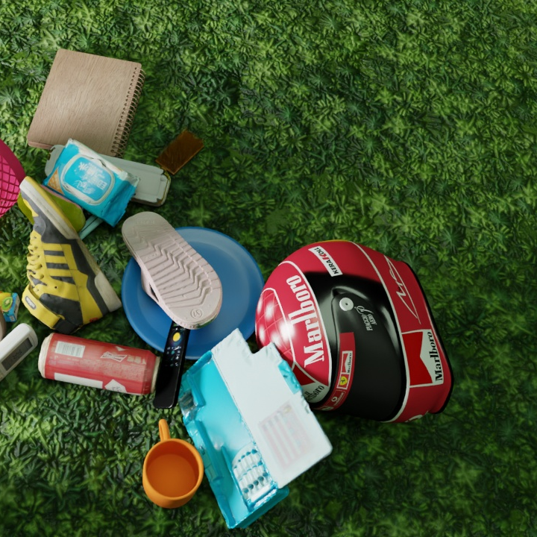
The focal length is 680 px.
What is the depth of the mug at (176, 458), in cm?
92.6
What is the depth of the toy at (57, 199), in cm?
107.3
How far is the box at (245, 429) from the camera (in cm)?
90.4
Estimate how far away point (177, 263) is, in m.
1.005
